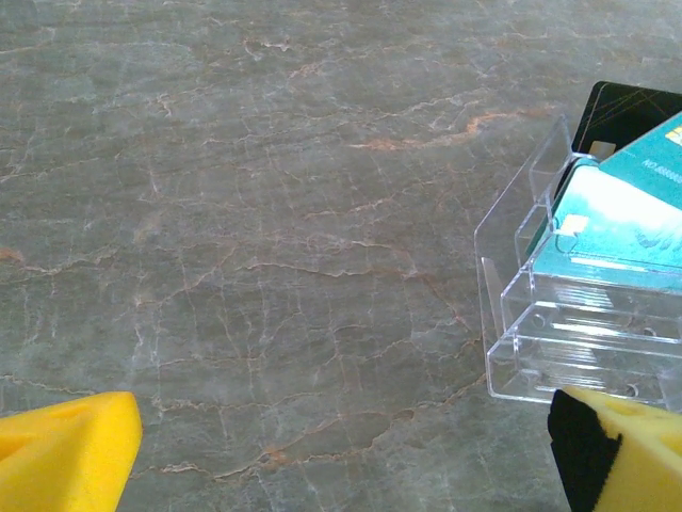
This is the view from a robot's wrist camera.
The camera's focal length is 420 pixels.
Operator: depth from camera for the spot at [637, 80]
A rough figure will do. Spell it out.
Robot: Thirty-seven centimetres.
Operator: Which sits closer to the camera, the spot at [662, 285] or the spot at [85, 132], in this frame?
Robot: The spot at [662, 285].
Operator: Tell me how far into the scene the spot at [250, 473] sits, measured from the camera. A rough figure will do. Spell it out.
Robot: Nineteen centimetres.
